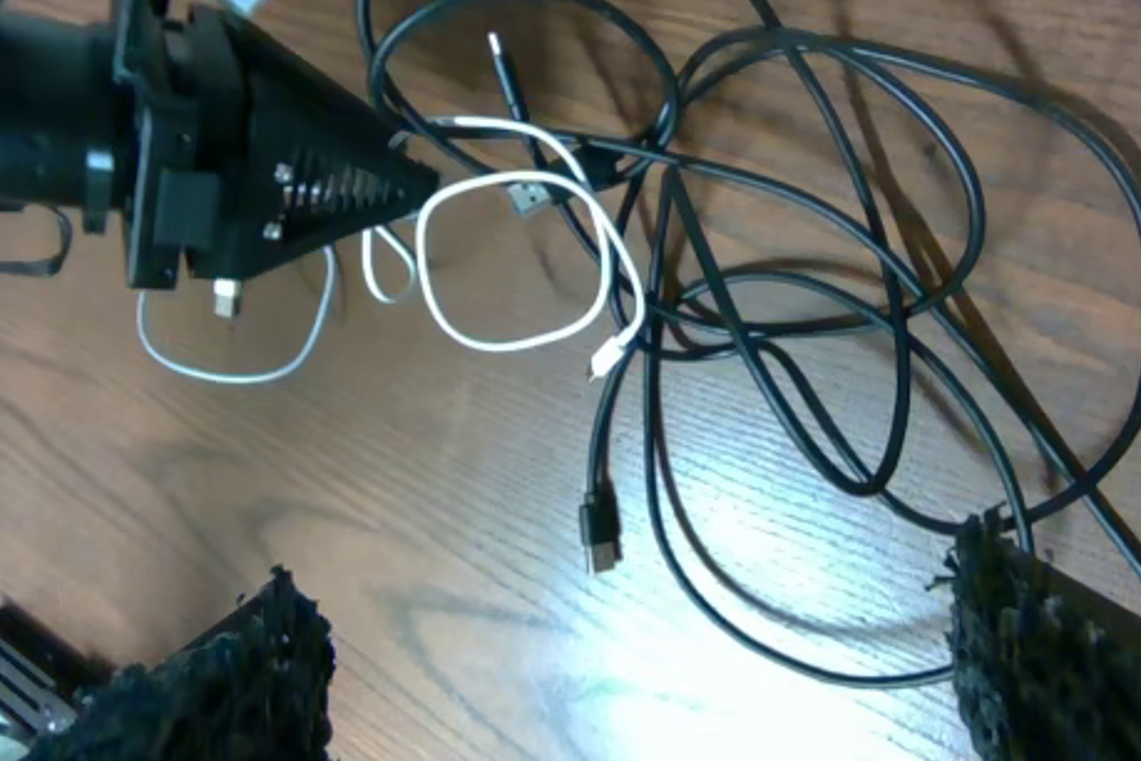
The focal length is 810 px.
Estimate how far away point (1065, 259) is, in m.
0.271
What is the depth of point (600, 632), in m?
0.367
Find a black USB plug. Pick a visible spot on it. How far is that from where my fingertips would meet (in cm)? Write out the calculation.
Where the fingertips would meet: pixel (604, 635), depth ≈ 9.5 cm
Black USB plug: pixel (600, 508), depth ≈ 35.3 cm
Forward = object depth − fingertip depth = 35.3 − 9.5 = 25.8 cm
Right of the fingertips ≈ -0.2 cm
Down from the fingertips ≈ 3.9 cm
Straight-line distance = √(forward² + right² + down²) = √(25.8² + (-0.2)² + 3.9²) = 26.1 cm
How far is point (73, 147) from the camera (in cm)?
23.1
